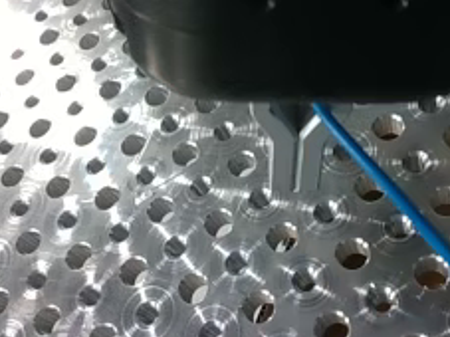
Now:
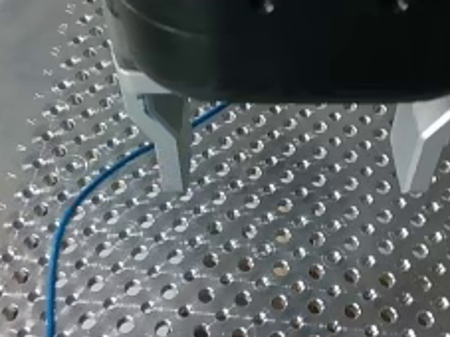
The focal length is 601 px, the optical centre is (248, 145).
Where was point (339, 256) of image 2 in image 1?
out of view
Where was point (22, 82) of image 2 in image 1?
out of view
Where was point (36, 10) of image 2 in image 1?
out of view
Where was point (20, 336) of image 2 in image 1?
out of view
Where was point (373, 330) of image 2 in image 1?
out of view
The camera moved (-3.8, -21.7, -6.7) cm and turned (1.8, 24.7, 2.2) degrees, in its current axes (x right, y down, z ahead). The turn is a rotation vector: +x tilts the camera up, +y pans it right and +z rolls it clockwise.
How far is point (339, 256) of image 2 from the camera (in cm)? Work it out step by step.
Match in image 1: out of view, so can't triangulate
Estimated depth ≈ 34.1 cm
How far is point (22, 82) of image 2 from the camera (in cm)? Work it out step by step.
Match in image 1: out of view, so can't triangulate
Estimated depth ≈ 39.5 cm
